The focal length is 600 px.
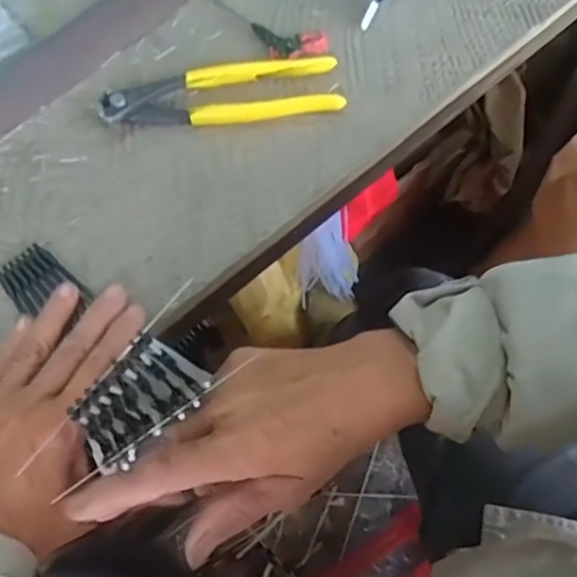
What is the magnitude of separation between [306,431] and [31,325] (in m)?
0.17

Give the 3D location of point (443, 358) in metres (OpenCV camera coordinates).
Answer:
(0.074, 0.033, 0.285)

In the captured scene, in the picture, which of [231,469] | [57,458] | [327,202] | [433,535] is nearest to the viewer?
[231,469]

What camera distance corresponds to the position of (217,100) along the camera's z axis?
16.68 inches

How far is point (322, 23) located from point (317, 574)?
2.861ft

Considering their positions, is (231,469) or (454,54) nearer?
(231,469)

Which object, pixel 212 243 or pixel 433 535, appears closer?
pixel 212 243

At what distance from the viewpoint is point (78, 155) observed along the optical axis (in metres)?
0.40

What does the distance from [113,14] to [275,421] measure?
1.160ft

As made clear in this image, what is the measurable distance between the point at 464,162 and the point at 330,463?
106.5 cm

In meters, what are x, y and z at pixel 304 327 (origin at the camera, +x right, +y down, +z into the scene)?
(0.027, 0.065, 1.011)

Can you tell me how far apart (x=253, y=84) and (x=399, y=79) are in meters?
0.11

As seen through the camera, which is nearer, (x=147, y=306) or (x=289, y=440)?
(x=289, y=440)

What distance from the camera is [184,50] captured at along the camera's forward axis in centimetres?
44.9

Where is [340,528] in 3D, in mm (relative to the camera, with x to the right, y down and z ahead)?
(90, 416, 1037)

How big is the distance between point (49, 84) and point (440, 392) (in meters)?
0.34

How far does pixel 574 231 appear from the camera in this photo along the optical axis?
31.14 inches

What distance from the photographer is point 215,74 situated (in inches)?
16.54

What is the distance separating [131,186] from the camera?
1.281 ft

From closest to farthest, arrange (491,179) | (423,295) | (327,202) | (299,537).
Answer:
1. (423,295)
2. (327,202)
3. (299,537)
4. (491,179)

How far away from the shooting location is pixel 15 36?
1.462ft

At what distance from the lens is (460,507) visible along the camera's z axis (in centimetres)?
51.4

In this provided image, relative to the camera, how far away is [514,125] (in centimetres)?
114.8
